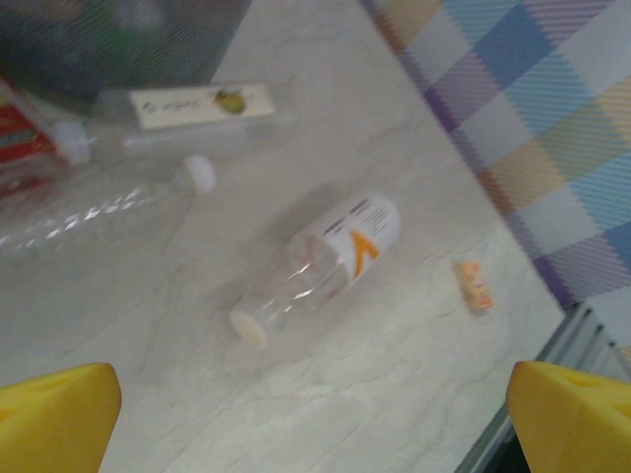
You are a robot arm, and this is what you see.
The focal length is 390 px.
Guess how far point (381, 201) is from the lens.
0.362 m from the camera.
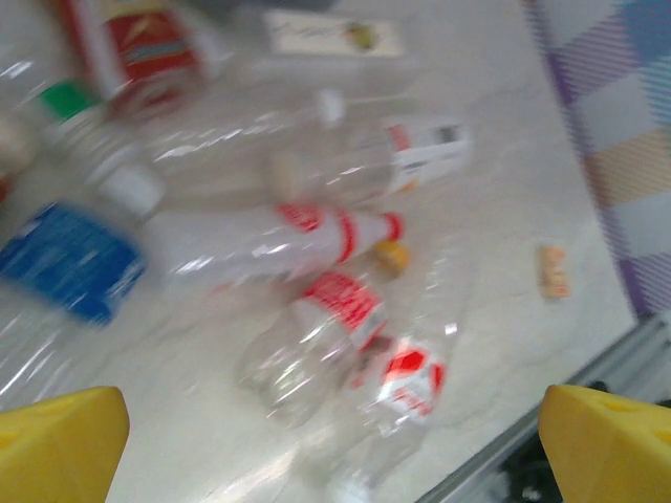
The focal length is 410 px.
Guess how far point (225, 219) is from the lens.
0.261 m from the camera.
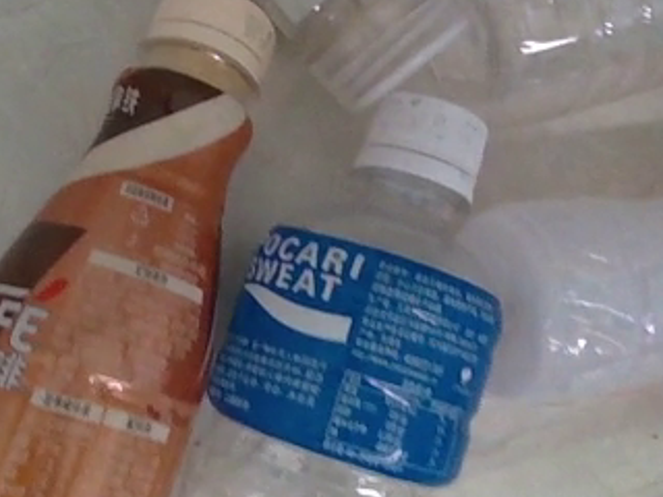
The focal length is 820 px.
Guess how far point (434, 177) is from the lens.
0.196 m from the camera.
